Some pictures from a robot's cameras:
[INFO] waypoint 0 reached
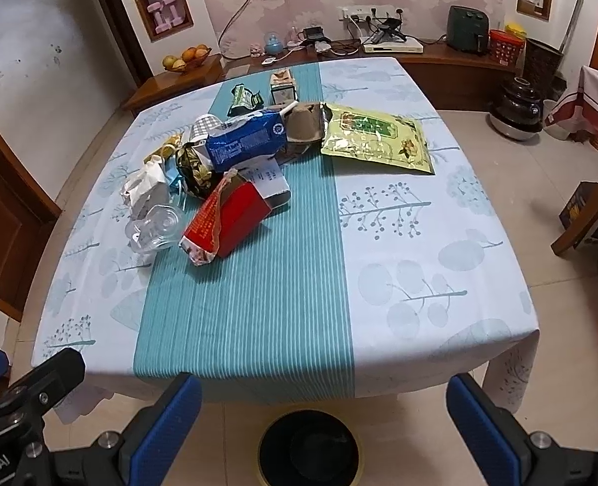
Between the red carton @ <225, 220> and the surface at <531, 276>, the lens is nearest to the red carton @ <225, 220>.
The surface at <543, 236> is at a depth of 98cm.
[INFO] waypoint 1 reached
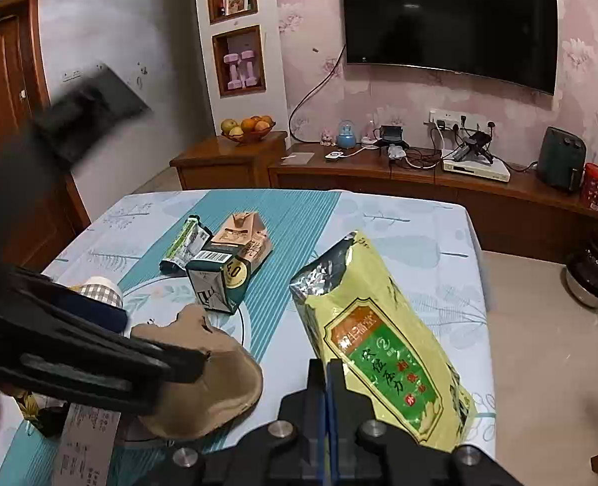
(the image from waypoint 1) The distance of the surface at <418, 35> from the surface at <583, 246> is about 130cm.
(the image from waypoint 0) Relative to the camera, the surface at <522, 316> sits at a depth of 23cm.
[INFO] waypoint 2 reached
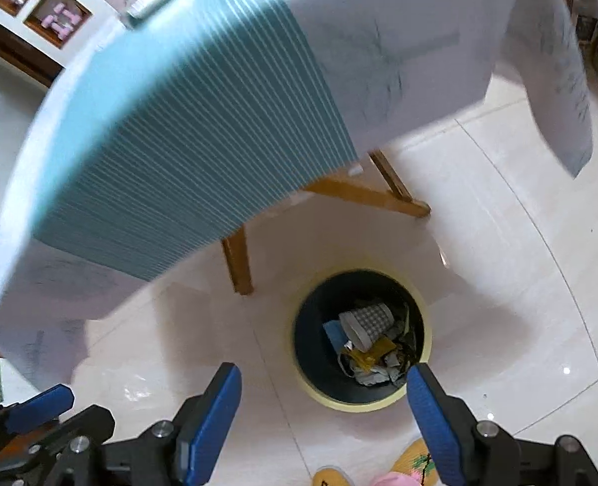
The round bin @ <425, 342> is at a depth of 40cm.
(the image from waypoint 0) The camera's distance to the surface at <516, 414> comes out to 64cm.
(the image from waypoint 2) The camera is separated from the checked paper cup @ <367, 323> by 54cm.
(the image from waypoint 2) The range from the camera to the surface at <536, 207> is 60cm.
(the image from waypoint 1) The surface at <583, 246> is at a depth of 101cm.
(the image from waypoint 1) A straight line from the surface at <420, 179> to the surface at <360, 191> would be 27cm long.
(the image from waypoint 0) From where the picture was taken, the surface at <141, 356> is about 28cm away.
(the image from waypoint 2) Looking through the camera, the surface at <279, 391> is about 70cm away.
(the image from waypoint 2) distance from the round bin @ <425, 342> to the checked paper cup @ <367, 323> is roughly 15cm
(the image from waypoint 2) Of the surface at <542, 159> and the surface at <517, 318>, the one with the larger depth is the surface at <542, 159>.
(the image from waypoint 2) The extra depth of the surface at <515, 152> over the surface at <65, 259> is 47cm.
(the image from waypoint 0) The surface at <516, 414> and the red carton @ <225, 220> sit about 95cm from each other.
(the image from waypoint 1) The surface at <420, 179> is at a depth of 123cm.
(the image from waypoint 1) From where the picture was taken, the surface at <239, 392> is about 18cm away.
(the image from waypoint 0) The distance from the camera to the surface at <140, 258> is 36cm.
